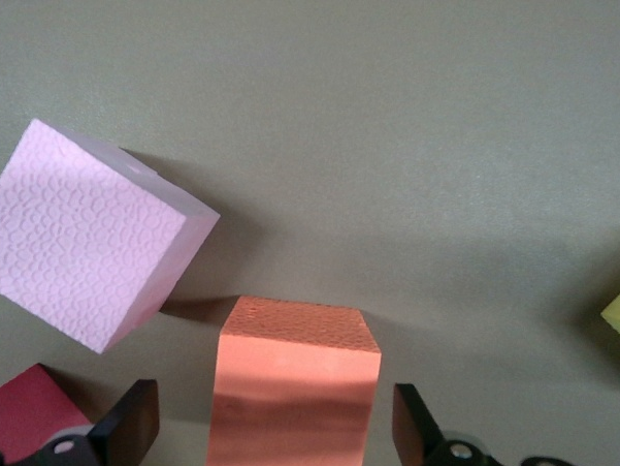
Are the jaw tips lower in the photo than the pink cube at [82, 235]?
Yes.
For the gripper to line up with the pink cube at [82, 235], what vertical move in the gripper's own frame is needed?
Nudge it 70 mm up.
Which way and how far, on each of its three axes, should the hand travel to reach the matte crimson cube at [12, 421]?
That's 115 mm to the left, 11 mm down and 6 mm forward.
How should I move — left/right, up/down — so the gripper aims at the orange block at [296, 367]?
Correction is 9 mm to the right and 23 mm up.
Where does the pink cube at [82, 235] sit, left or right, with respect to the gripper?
Left, that's it.
